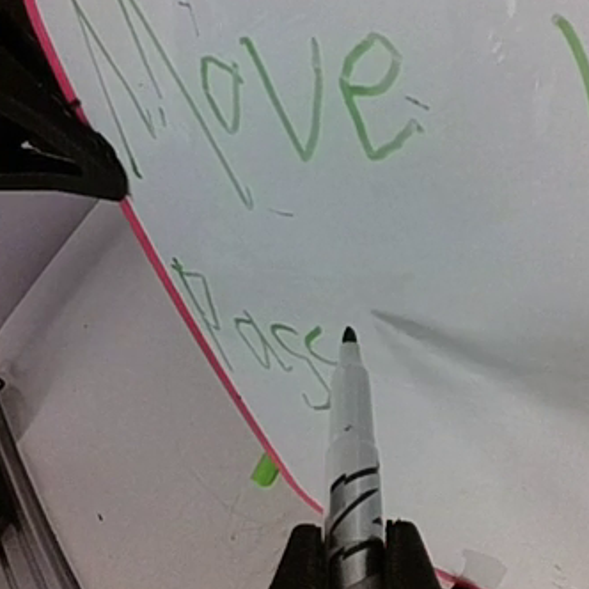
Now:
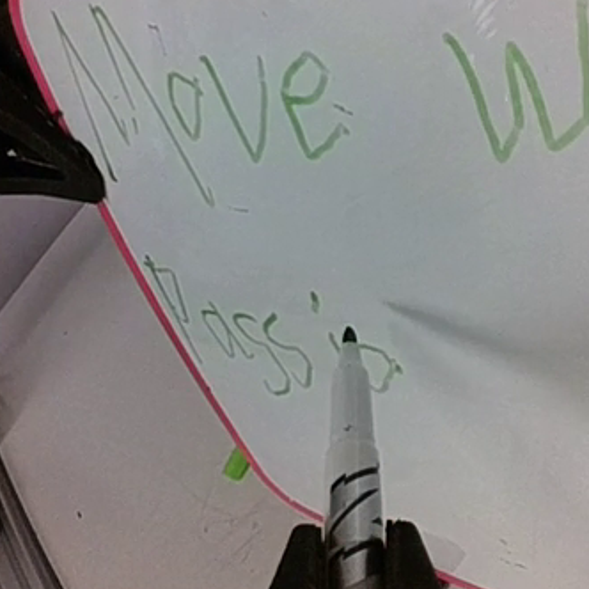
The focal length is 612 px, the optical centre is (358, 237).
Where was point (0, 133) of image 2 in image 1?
[13, 125]
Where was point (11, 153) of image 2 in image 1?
[25, 145]
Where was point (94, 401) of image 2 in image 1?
[116, 399]
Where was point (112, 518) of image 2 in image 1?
[134, 522]
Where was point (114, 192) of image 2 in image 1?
[138, 189]
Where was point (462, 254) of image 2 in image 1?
[553, 275]
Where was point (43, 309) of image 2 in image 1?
[62, 302]
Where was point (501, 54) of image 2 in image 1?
out of view
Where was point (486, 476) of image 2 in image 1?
[550, 505]
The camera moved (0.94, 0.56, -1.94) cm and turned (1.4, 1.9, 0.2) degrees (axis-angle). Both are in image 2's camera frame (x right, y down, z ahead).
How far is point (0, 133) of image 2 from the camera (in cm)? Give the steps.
In image 1: (13, 125)
Lens distortion: too large to triangulate
Depth by eye ≈ 21.3 cm
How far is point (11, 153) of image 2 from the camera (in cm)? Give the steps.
In image 1: (25, 145)
Lens distortion: too large to triangulate
Depth by eye ≈ 22.1 cm
